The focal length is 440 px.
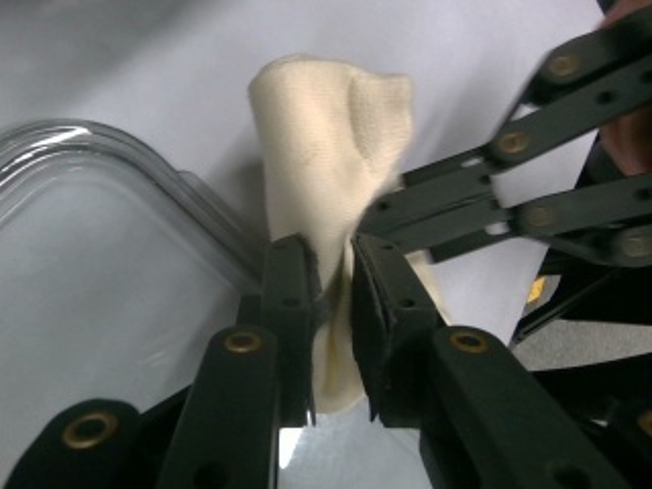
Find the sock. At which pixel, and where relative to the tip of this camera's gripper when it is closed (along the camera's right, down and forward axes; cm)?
(322,123), offset (0.0, -3.1, -2.8)

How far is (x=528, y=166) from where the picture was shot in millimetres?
251

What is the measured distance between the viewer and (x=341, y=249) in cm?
9.4

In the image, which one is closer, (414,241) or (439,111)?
(414,241)

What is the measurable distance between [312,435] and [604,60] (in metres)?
0.133

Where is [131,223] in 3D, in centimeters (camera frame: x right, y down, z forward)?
(-5.4, -0.6, 11.7)

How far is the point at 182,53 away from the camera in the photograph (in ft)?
0.443

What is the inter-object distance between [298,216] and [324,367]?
34 mm

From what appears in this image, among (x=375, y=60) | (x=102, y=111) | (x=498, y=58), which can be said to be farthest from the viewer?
(x=498, y=58)

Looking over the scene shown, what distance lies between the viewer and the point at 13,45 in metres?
0.106

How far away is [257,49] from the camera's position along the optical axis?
0.502 feet

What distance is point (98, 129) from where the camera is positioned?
0.115 meters

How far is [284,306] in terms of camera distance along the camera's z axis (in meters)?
0.072

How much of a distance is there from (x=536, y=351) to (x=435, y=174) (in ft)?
4.559

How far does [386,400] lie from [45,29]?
0.409 feet

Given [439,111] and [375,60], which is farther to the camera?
[439,111]

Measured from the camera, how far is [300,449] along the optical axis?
0.141 metres

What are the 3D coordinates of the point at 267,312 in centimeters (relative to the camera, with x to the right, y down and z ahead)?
(-0.9, 1.1, 7.1)
